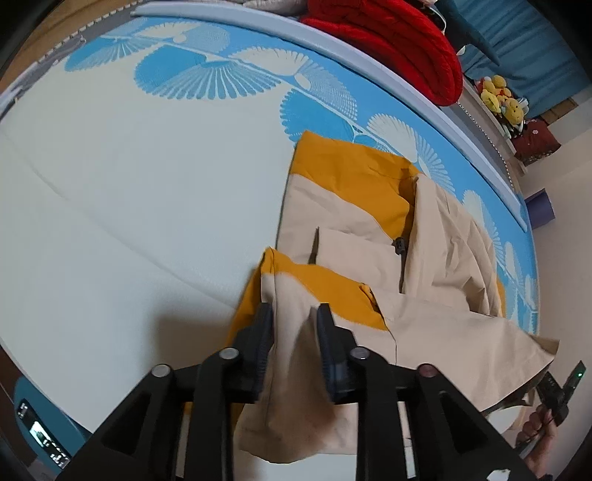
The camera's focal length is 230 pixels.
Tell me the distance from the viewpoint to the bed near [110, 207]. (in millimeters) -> Close to 183 millimeters.
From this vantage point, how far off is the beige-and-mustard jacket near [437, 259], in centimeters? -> It's about 26.9 centimeters away.
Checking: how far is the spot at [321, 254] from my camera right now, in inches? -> About 8.8 inches.
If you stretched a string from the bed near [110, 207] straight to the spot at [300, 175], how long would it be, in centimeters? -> Just about 21.6 centimeters.
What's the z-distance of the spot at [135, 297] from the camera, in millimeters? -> It's 178 millimeters away.
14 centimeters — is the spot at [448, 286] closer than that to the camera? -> No.
